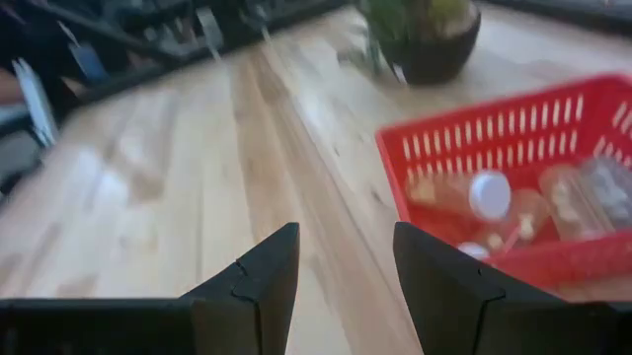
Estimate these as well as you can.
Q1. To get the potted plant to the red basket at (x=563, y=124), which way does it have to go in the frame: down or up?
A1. down

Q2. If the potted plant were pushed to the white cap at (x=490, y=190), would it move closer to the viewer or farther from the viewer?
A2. closer

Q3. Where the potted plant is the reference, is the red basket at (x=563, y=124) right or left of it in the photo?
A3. right

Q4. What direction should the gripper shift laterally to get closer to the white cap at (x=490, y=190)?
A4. right

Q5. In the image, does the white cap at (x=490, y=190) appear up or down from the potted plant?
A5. down

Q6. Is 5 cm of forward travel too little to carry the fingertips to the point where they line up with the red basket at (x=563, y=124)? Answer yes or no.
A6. yes

